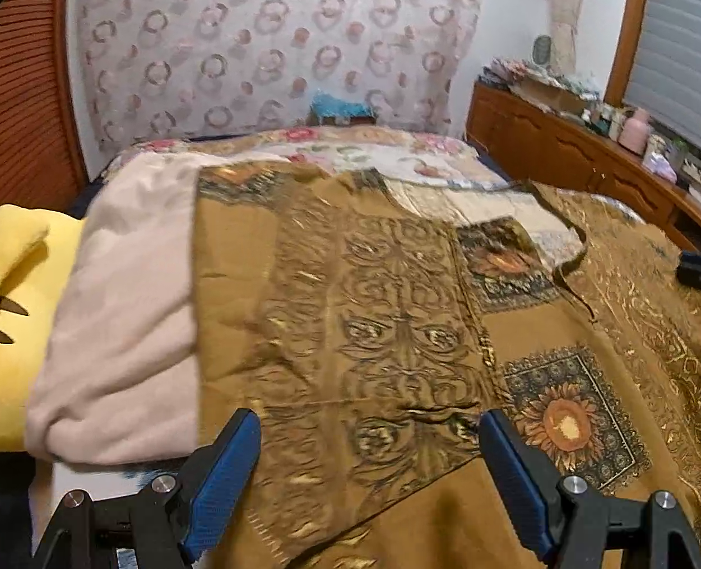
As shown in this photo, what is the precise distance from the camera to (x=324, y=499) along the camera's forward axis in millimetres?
115

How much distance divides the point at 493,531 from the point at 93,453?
0.181m

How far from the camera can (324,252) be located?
207mm

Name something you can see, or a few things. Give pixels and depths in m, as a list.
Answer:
- brown patterned garment [377, 315]: 0.187 m
- bed [377, 155]: 1.092 m

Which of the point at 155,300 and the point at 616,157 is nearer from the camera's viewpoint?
the point at 155,300

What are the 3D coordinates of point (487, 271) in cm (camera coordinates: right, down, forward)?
(9.5, -1.0, 23.0)

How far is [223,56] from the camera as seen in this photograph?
1.444 meters

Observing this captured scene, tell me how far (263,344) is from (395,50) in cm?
200.5

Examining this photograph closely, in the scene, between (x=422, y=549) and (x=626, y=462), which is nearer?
(x=422, y=549)

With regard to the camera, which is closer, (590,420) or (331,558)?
(331,558)

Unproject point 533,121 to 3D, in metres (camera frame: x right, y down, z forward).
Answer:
(0.904, -0.865, 1.460)

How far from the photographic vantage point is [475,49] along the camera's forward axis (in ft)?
5.488

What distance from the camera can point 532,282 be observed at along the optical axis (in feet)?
0.733

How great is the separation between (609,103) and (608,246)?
1.783m

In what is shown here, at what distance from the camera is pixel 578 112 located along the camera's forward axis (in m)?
1.312

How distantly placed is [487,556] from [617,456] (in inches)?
3.84

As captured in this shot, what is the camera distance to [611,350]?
18.1 centimetres

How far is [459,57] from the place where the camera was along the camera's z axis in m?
1.669
